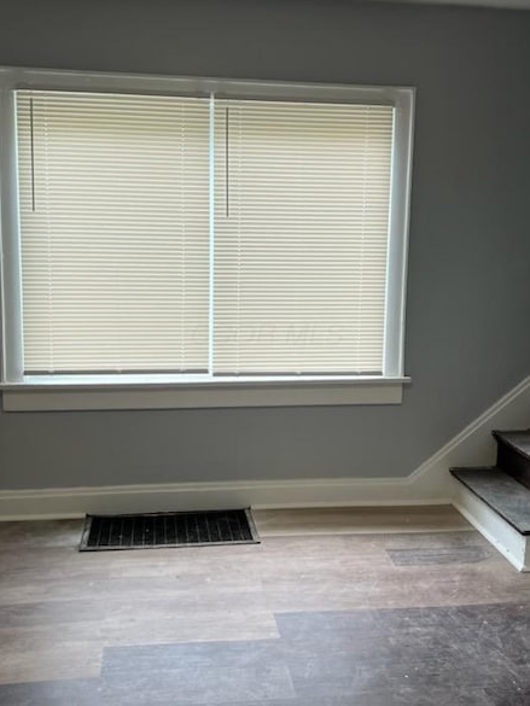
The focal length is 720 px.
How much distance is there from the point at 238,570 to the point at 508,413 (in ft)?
5.28

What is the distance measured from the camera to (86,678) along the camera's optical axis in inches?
86.1

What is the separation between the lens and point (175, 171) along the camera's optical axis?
3.21 m

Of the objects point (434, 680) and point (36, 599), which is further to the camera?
point (36, 599)

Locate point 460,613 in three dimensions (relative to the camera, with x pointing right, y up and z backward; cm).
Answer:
(70, -93, -260)

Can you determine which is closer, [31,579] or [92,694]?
[92,694]

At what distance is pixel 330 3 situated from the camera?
3172 mm

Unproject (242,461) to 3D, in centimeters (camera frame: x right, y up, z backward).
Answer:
(-11, -52, -345)

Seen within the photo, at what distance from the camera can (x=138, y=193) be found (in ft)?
10.5

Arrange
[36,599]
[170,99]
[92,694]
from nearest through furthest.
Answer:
[92,694] < [36,599] < [170,99]

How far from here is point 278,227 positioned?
10.9 ft

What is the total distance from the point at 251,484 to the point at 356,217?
4.50 ft

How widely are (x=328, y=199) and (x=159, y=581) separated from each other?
183cm

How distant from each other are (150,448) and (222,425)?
35cm

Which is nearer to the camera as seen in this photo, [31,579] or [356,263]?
[31,579]

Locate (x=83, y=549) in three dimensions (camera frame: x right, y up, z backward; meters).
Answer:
(-0.76, -0.83, -3.03)

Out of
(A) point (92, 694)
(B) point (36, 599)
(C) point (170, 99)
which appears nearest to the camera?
(A) point (92, 694)

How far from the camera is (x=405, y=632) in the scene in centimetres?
247

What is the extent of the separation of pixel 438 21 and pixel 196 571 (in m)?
2.66

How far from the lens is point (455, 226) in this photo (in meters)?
3.42

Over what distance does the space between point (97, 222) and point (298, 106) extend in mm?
1058

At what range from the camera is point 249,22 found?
313 cm

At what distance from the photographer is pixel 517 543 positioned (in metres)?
2.96
